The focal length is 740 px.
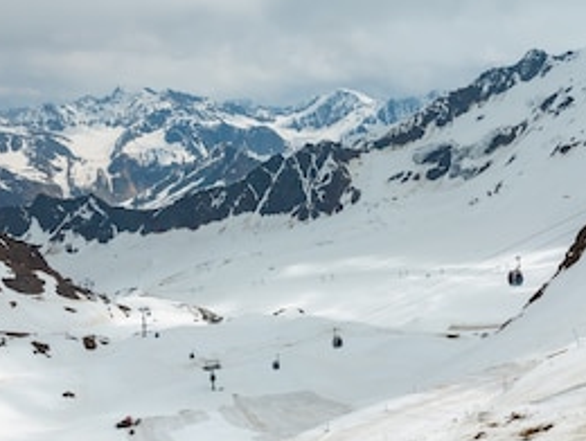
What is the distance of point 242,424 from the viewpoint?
209 ft

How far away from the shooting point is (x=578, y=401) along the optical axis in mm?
25599

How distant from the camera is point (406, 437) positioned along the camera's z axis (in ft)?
108

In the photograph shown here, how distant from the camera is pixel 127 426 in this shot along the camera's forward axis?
64.1 meters

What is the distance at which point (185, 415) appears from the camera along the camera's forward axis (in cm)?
6594

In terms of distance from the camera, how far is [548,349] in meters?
47.5

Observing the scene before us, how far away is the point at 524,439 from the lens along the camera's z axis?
24.0 meters
